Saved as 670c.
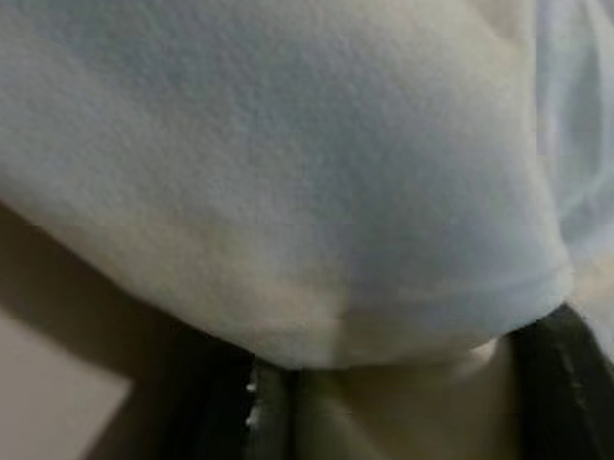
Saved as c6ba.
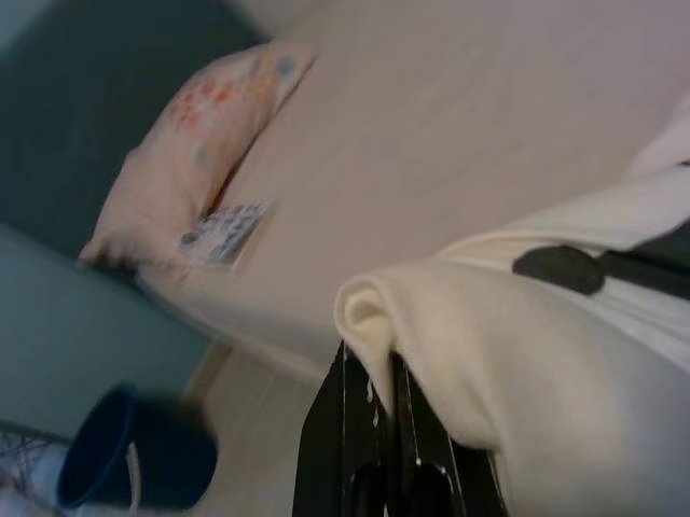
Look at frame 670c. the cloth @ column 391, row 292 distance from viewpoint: 7.2 centimetres
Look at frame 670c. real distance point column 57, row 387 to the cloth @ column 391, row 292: 4.4 centimetres
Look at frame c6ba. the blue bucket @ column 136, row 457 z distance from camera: 111.1 centimetres
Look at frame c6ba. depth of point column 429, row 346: 7.1 centimetres
